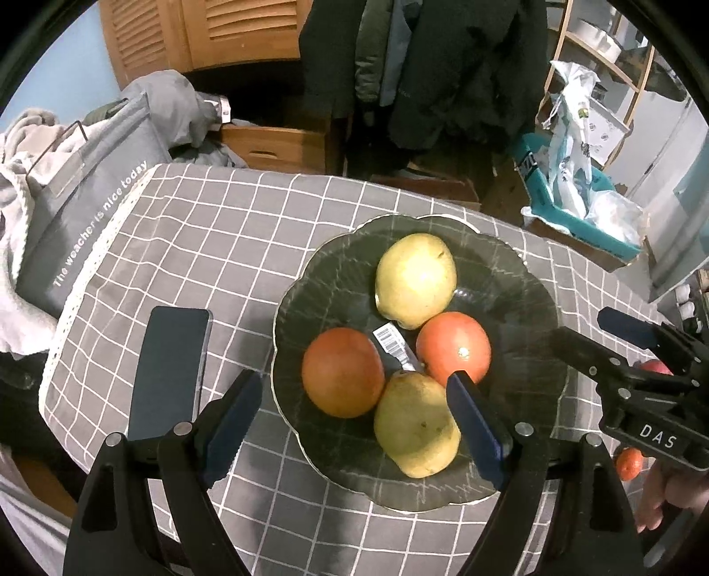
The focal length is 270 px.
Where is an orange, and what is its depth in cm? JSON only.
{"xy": [343, 371], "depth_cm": 16.9}
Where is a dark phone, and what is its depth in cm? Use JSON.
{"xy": [173, 352], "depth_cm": 21.0}
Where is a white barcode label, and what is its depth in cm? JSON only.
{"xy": [387, 335], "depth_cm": 23.8}
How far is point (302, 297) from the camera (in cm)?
20.9
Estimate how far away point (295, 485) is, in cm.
17.3
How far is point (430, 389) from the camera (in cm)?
17.1
